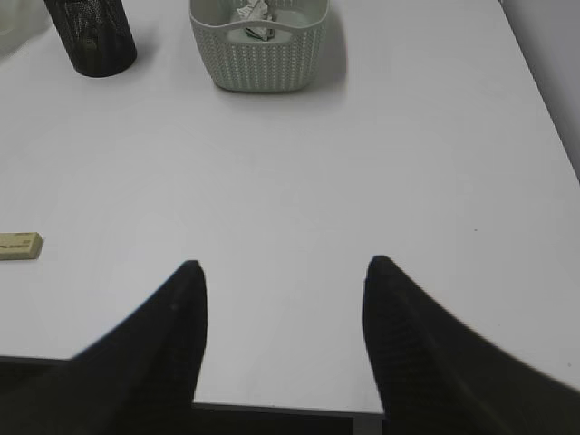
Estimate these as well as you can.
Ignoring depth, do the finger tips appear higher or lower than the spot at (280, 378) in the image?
The finger tips are higher in the image.

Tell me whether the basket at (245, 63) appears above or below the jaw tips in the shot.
The basket at (245, 63) appears above the jaw tips in the shot.

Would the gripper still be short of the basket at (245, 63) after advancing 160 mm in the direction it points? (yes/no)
yes

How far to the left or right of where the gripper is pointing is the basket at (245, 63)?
That's 3.7 cm left.

